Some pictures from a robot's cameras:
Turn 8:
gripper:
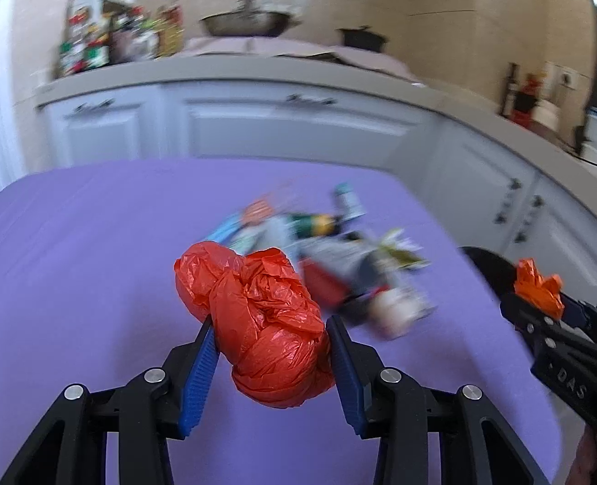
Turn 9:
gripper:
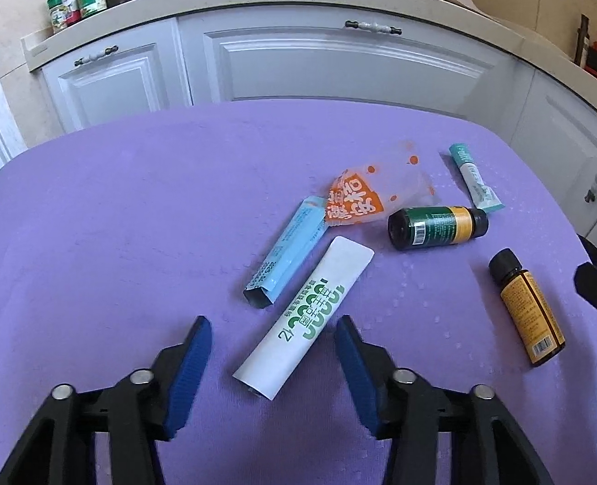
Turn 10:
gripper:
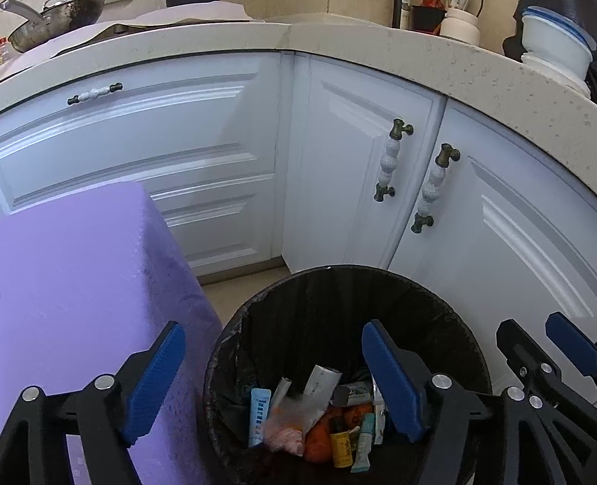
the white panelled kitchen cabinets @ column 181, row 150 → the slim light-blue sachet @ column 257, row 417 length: 53.9 cm
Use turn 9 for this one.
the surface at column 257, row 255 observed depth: 15.1 cm
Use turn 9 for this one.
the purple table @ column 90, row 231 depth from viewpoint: 16.0 cm
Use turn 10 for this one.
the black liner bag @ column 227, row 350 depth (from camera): 21.7 cm
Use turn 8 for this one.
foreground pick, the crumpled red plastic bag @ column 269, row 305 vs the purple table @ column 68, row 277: the crumpled red plastic bag
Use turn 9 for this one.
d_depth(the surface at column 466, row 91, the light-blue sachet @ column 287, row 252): 39.5 cm
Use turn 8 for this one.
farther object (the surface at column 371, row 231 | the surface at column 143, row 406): the surface at column 371, row 231
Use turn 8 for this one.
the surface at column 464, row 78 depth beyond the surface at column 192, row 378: 63.9 cm
